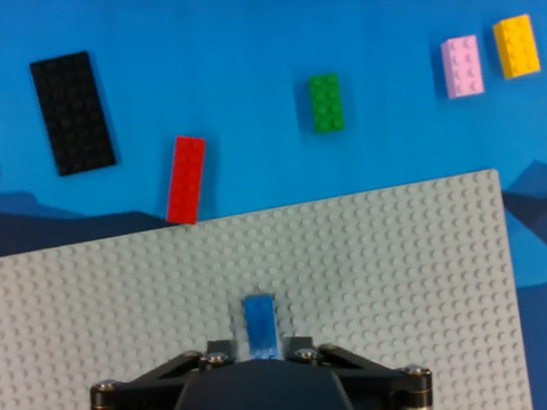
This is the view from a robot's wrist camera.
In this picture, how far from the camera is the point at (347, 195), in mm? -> 300
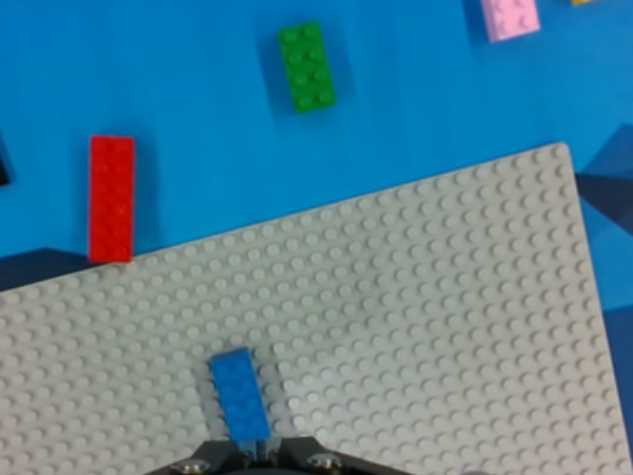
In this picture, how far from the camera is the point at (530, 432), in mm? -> 321
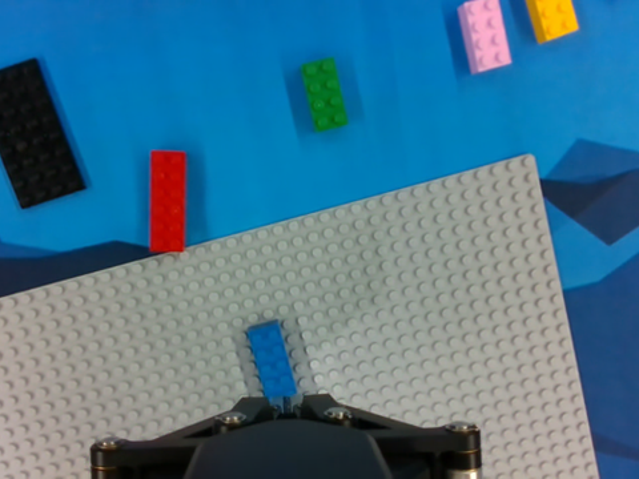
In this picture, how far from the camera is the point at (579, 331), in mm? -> 322
